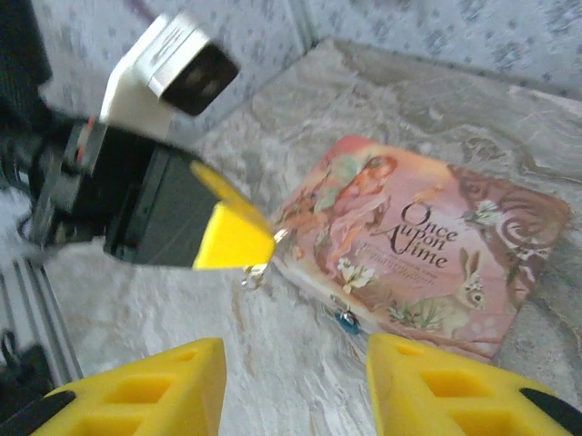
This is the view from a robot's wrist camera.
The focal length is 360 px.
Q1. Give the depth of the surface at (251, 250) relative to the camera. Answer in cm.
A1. 17.9 cm from the camera.

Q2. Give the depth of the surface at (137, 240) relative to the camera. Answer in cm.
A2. 18.3 cm from the camera.

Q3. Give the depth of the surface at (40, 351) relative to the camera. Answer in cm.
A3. 48.9 cm from the camera.

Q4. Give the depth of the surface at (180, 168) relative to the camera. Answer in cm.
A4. 17.3 cm from the camera.

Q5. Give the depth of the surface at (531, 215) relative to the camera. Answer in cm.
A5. 30.4 cm from the camera.

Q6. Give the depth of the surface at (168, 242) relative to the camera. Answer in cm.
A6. 17.3 cm from the camera.

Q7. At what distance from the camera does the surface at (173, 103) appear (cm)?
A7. Estimated at 18.1 cm.

